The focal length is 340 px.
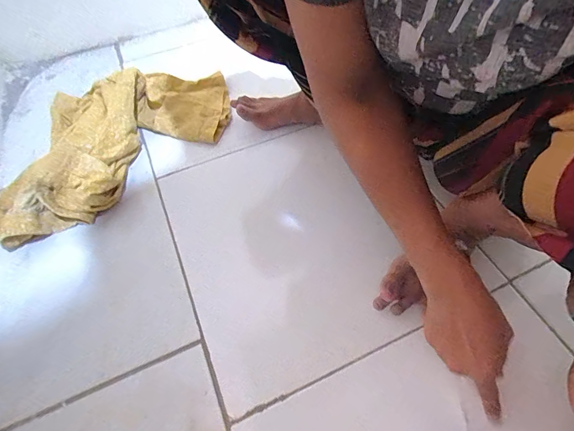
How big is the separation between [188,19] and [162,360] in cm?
97.3

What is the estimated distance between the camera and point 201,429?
1.230 feet

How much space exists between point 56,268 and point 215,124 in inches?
13.91

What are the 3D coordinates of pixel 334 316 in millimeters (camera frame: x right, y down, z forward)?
(110, 234, 782)

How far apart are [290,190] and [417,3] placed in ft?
1.801

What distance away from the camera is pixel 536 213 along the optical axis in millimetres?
223

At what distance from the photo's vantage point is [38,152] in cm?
89.5

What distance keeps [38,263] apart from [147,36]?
2.198 feet

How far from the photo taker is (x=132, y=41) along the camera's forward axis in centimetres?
86.8

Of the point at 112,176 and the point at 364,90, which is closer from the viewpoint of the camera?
the point at 364,90

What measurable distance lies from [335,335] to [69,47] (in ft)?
2.919

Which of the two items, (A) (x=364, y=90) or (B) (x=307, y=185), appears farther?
(B) (x=307, y=185)

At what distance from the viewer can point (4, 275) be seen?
496 mm

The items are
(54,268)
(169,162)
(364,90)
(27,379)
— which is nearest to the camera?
(364,90)

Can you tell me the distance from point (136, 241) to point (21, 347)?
19.8 centimetres

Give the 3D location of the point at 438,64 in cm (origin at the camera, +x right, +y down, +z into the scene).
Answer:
(11.1, -11.0, 24.7)

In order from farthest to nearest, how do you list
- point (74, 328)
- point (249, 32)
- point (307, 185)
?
point (307, 185) → point (74, 328) → point (249, 32)

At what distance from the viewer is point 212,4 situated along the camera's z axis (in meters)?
0.327

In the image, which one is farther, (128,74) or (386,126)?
(128,74)

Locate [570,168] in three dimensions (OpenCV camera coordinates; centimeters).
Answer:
(15.3, -2.5, 18.1)

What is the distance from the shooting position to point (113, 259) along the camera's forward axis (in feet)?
1.738

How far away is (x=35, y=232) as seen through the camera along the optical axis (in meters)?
0.509

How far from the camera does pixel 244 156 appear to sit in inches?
25.59
